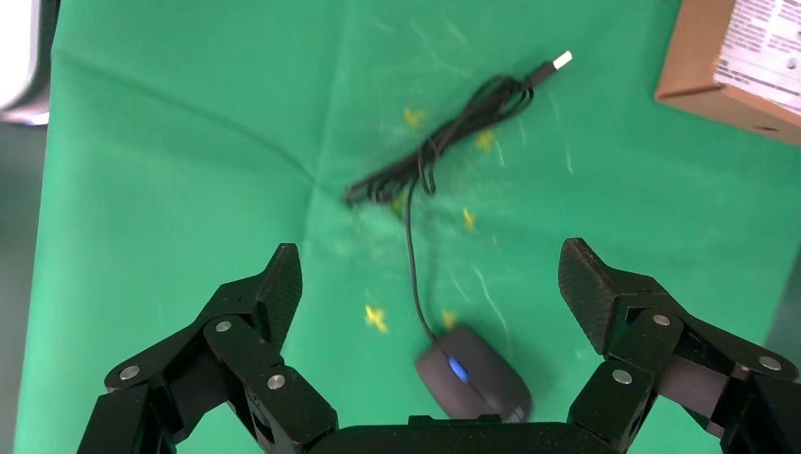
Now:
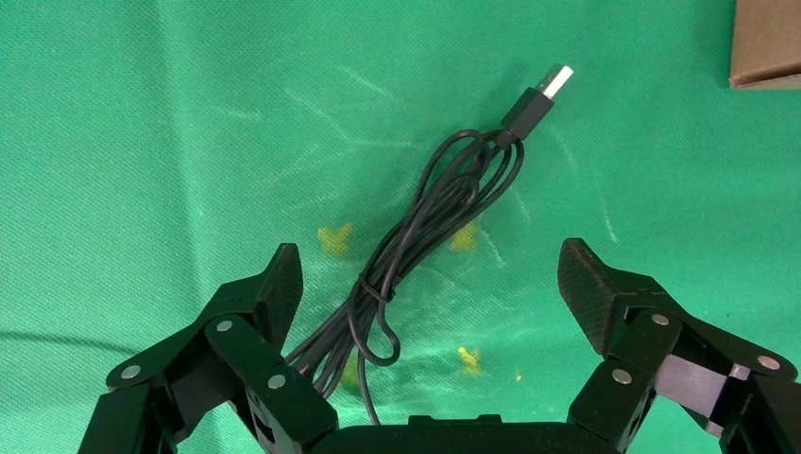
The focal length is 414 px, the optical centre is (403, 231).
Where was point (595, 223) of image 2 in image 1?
[561, 157]
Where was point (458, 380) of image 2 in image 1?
[459, 230]
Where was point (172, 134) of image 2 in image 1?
[342, 26]
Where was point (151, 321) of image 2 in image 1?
[294, 133]
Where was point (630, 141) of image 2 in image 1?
[592, 113]
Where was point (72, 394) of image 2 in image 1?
[233, 165]
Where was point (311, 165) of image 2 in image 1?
[412, 69]
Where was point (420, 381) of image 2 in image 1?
[437, 222]
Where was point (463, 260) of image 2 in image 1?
[480, 154]
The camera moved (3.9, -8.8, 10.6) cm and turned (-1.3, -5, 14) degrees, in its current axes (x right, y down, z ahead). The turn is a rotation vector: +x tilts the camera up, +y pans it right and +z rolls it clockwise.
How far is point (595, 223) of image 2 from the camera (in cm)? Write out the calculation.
In image 1: (561, 157)
Lens distortion: small
With the camera's turn undone = (561, 157) rotated by (1.3, 5, -14) degrees = (579, 102)
Disparity in y = 102 - 223 = -121 px
Pixels from centre = 102 - 231 = -129 px
Depth = (focal length × move down - pixels from centre × move ahead) / disparity = (414 × (-8.8) - (-129) × 10.6) / (-121) = (-3643.2 - (-1367.4)) / (-121) = -2275.8 / (-121) = 18.8 cm
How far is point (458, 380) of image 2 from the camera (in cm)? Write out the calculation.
In image 1: (459, 230)
Lens distortion: small
With the camera's turn undone = (459, 230) rotated by (1.3, 5, -14) degrees = (493, 202)
Disparity in y = 202 - 380 = -178 px
Pixels from centre = 202 - 231 = -29 px
Depth = (focal length × move down - pixels from centre × move ahead) / disparity = (414 × (-8.8) - (-29) × 10.6) / (-178) = (-3643.2 - (-307.4)) / (-178) = -3335.8 / (-178) = 18.7 cm
